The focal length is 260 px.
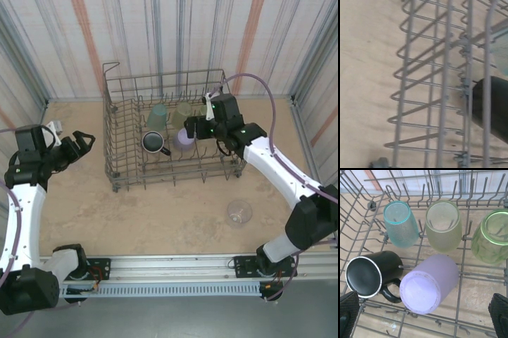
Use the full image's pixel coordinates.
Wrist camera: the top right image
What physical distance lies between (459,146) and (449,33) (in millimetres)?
221

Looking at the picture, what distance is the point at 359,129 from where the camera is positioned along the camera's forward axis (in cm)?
33.4

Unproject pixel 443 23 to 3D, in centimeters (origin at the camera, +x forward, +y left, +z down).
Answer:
(43.7, -3.3, -9.8)

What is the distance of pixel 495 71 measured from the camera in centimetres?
48.1

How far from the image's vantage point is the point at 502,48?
0.394 meters

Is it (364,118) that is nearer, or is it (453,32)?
(364,118)

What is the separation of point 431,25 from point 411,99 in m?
0.119

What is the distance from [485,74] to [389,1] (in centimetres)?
26.8

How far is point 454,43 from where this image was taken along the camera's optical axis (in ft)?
0.747

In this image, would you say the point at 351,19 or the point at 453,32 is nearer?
the point at 351,19

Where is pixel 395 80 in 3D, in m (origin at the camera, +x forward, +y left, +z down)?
(0.378, 0.039, -0.005)

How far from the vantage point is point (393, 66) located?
0.382 m

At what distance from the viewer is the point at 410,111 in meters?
0.353

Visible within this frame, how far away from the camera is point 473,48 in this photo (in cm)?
45.8

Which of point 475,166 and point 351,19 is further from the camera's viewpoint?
point 475,166

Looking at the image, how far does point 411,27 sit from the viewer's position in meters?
0.314

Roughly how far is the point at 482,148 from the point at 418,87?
0.147 meters

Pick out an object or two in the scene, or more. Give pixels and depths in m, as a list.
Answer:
- rack (447, 74): 0.221 m
